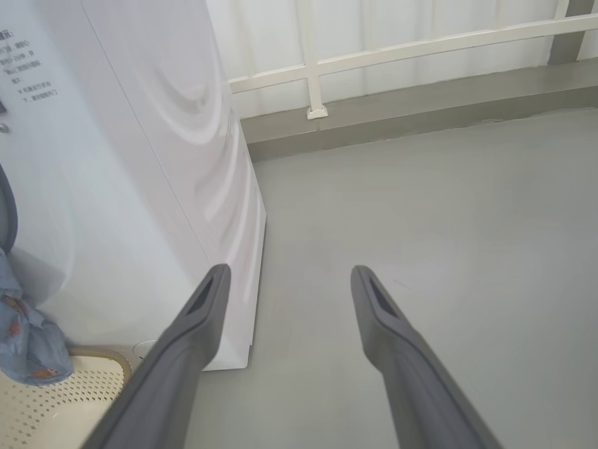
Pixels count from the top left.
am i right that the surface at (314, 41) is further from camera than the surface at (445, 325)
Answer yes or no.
yes

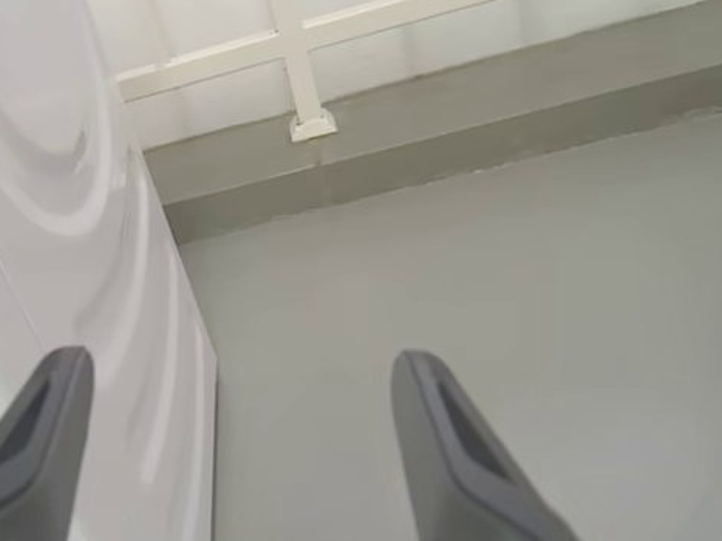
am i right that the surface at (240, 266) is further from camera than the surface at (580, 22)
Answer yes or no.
no

